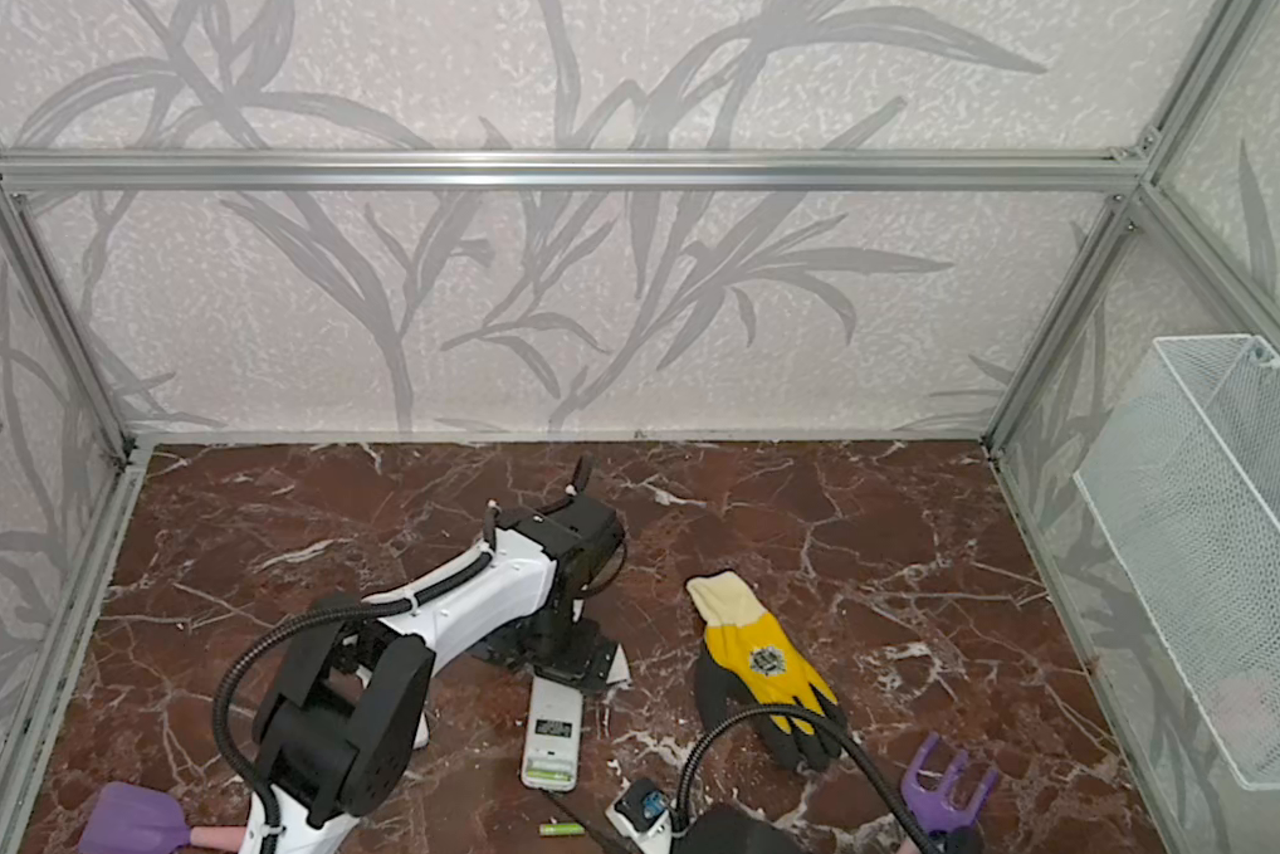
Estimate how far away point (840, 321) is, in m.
1.16
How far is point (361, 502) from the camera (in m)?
1.18
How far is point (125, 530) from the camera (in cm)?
116.7
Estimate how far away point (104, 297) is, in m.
1.11
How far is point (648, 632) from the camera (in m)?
1.06
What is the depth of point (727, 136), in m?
0.97
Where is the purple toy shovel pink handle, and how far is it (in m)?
(121, 805), 0.916 m
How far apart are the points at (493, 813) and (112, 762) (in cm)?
40.1
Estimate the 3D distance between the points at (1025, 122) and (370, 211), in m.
0.70
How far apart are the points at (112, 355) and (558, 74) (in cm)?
65.5
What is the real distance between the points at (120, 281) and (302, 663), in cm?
69.5
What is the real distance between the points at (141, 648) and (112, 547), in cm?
17.1
